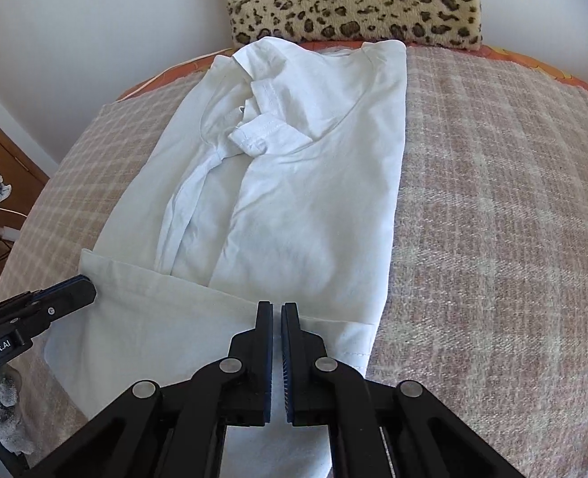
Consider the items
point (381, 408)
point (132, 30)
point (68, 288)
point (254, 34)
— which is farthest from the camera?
point (132, 30)

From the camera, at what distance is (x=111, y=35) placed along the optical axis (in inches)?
16.83

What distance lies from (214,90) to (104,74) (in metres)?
0.614

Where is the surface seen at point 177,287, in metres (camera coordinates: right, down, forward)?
(-0.065, 0.027, 0.143)

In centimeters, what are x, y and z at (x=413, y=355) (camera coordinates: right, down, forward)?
(5.5, 5.2, 10.9)

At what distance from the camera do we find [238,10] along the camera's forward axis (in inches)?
11.95

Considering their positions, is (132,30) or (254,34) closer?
(254,34)

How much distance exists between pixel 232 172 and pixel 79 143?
458 millimetres

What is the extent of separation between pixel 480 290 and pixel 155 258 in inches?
7.56

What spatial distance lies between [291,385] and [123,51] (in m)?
0.771

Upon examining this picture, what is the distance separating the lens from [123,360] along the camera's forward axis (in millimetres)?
135

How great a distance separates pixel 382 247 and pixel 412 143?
3.52 inches

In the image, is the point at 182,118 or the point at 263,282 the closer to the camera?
the point at 263,282

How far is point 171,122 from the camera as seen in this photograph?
250 millimetres

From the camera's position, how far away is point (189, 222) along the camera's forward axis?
17.8 cm

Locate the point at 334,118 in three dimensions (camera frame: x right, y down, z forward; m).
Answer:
(0.031, -0.087, 0.187)

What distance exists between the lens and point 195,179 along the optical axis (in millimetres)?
182

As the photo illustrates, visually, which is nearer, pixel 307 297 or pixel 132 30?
pixel 307 297

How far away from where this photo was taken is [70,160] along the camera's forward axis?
37.3 cm

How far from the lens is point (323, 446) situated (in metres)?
0.096

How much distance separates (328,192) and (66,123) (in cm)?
126.5

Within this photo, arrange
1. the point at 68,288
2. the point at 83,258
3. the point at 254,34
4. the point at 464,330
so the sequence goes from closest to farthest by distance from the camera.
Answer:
the point at 464,330
the point at 68,288
the point at 83,258
the point at 254,34

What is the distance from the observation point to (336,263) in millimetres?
132
